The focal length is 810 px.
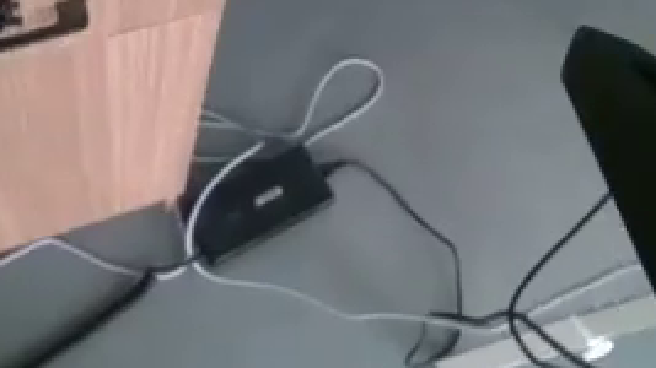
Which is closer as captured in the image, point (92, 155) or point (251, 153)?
point (92, 155)

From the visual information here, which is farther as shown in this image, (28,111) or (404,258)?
(404,258)

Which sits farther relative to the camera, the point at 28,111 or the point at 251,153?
the point at 251,153

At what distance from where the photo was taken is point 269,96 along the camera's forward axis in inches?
49.24

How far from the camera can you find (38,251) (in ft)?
3.57

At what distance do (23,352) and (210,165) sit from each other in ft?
1.24

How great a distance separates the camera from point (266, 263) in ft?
3.88

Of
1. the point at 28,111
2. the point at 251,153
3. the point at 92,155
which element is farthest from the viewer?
the point at 251,153

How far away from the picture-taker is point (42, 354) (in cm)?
105.5

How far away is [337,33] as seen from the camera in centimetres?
131.7

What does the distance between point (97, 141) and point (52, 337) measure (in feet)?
1.40

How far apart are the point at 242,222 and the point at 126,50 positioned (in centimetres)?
59.5

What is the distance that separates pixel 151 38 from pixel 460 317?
76.9 centimetres

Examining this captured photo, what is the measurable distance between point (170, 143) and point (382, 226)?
1.520 feet

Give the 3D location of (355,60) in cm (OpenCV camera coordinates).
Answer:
(4.1, -20.4, 131.1)

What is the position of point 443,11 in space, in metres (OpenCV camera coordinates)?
(0.191, -0.296, 1.384)

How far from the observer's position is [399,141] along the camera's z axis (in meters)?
1.29

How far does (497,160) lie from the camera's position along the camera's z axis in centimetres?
132.7

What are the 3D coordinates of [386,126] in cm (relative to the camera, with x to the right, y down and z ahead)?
(8.9, -9.4, 129.2)

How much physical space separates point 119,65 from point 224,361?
605mm

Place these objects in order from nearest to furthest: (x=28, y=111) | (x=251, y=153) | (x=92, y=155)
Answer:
1. (x=28, y=111)
2. (x=92, y=155)
3. (x=251, y=153)

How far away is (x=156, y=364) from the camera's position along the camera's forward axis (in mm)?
1100

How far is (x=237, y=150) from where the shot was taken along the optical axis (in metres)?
1.22
